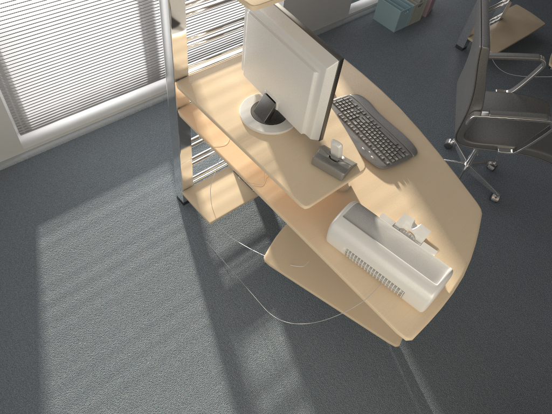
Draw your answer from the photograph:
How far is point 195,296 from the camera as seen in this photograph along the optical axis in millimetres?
2423

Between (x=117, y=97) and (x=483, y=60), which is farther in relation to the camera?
(x=117, y=97)

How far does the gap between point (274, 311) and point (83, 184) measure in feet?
4.39

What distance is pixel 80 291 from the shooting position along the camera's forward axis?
2.37 metres

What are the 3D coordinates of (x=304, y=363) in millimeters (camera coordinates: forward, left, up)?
(2275, -135, -745)

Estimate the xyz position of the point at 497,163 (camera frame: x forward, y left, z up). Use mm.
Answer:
(3259, -1512, 296)

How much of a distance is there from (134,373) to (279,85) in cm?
142

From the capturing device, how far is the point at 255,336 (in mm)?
2330

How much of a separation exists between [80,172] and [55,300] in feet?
2.72

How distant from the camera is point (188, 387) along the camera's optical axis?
7.06ft

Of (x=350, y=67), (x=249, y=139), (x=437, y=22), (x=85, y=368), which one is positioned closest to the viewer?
(x=249, y=139)

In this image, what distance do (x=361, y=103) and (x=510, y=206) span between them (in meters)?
1.38

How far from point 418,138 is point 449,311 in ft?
3.14

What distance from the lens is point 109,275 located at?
2.44 metres

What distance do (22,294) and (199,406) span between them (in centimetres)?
103

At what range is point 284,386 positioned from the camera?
7.22 feet

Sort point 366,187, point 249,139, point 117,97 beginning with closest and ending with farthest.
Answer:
point 249,139 < point 366,187 < point 117,97

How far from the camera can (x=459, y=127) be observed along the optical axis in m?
2.57

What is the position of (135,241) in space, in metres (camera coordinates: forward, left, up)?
(2.58, 0.76, -0.19)

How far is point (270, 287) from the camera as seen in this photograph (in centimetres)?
250

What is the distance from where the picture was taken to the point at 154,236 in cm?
261

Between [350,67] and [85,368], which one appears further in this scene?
[350,67]
